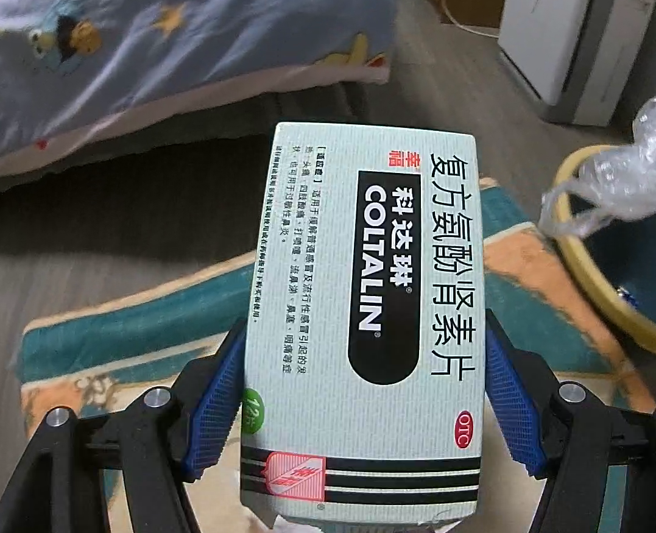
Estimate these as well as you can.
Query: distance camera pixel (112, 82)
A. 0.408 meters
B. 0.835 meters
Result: A. 0.408 meters
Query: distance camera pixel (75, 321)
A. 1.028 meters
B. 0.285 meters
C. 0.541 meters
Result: B. 0.285 meters
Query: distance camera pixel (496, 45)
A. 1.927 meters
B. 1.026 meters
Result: B. 1.026 meters
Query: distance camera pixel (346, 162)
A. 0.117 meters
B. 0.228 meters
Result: A. 0.117 meters
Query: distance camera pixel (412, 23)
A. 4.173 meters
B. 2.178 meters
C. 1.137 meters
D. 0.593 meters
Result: C. 1.137 meters
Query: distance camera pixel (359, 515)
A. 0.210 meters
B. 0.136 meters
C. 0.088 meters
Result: C. 0.088 meters
